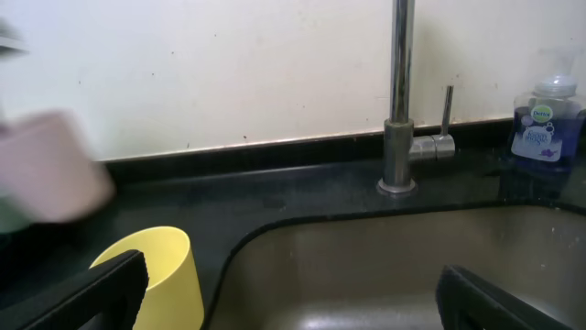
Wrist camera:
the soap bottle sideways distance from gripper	Right 12.2 inches
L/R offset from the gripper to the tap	Right 4.3 inches
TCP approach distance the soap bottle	12.3 inches
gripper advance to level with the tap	11.2 inches
